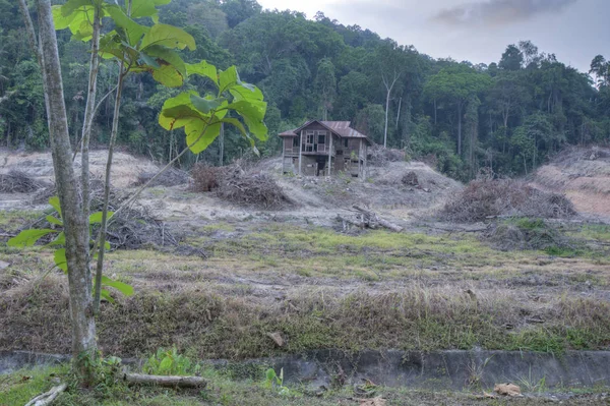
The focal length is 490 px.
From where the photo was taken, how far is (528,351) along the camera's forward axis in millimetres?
6371

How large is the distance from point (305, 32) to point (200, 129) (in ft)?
193

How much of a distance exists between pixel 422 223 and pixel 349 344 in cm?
1303

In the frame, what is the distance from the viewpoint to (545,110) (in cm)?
5653

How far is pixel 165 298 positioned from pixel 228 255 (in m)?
4.28

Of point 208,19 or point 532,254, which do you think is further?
point 208,19

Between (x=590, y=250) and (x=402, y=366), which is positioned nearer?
(x=402, y=366)

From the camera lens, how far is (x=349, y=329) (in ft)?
21.1

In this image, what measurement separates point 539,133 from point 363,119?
18043mm

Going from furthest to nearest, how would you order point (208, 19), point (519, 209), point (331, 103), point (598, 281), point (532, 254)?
point (208, 19), point (331, 103), point (519, 209), point (532, 254), point (598, 281)

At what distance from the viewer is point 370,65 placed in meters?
56.5

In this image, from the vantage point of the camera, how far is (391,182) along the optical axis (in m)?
32.2

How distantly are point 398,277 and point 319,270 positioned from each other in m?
1.54

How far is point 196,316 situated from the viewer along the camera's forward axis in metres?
6.43

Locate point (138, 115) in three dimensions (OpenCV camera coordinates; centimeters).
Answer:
(-1303, -686, 3816)

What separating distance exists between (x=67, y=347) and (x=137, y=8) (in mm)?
4845

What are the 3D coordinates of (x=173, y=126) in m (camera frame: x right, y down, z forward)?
(-0.82, -0.47, 3.02)

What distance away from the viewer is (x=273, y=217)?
693 inches

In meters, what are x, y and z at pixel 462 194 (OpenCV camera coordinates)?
(7.07, -0.37, 21.89)

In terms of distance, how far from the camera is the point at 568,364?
631 centimetres

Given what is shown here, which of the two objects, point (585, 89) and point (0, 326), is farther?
point (585, 89)

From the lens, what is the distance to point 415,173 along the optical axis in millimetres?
33906

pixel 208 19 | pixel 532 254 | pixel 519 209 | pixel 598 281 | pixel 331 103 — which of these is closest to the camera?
pixel 598 281
